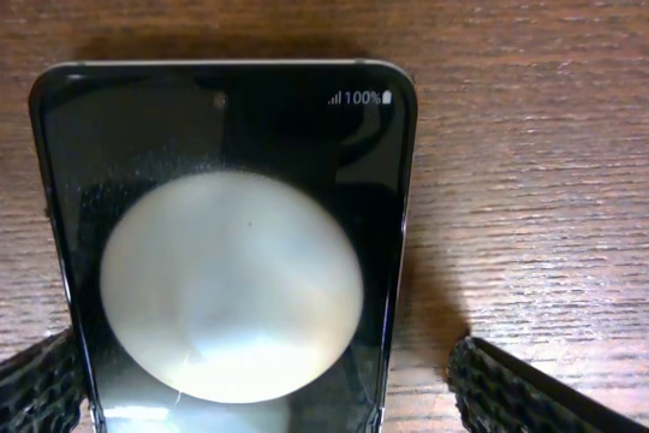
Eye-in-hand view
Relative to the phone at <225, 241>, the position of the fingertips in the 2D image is lower.
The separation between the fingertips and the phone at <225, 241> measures 0.036 m.
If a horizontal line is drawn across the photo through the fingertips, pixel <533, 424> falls below it.
